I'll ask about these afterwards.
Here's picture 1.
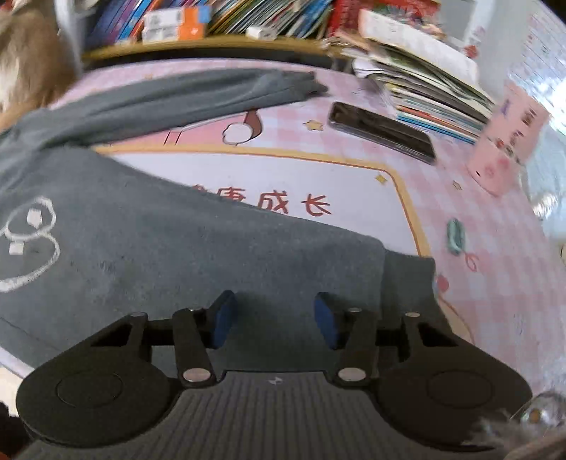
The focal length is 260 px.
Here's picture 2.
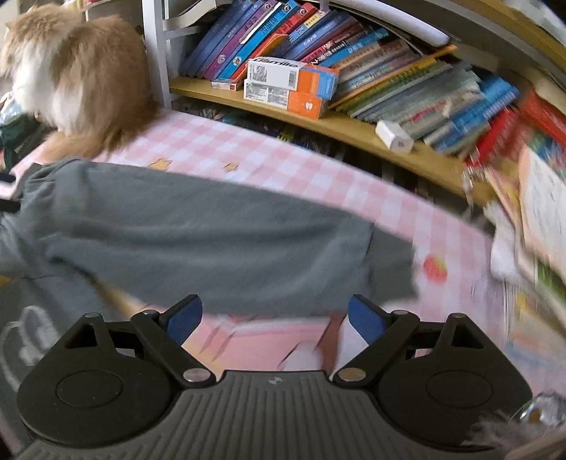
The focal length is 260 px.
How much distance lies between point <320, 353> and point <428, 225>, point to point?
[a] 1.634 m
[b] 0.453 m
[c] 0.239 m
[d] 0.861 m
[c]
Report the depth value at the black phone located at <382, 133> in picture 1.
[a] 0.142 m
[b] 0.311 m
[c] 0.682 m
[b]
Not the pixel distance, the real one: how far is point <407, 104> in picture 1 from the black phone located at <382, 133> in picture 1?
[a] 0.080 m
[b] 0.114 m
[b]
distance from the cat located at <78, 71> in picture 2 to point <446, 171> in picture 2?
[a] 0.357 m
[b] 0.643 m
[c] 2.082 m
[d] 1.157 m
[b]
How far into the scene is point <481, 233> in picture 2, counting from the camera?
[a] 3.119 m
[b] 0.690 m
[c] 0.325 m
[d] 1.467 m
[c]
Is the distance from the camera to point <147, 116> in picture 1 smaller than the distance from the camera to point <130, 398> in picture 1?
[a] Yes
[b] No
[b]
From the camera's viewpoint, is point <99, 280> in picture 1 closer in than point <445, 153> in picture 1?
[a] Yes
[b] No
[a]
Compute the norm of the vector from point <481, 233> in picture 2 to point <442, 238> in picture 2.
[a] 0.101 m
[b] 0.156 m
[a]
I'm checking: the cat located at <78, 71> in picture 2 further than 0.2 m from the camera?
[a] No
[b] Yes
[b]
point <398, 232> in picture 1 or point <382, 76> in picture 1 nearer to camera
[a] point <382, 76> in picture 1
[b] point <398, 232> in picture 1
[b]
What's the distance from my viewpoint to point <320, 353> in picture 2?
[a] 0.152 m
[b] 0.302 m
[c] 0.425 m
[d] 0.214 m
[d]
